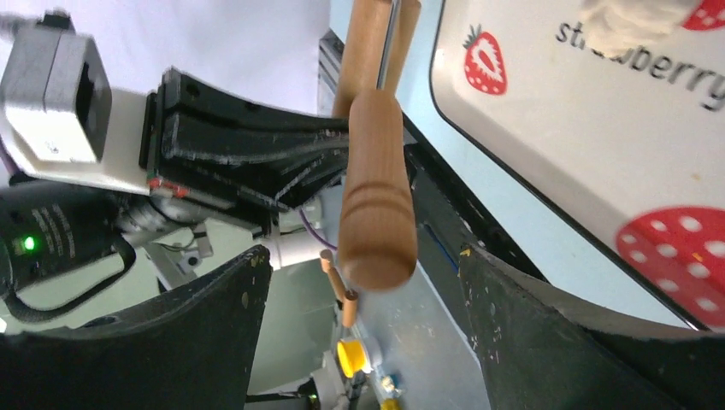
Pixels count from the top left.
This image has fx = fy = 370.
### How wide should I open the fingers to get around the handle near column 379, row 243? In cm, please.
2.6 centimeters.

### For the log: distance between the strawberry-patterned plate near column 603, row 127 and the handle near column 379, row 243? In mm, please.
189 millimeters.

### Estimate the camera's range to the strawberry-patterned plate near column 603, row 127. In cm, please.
22.9 centimeters.

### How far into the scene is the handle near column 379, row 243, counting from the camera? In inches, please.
4.9 inches.

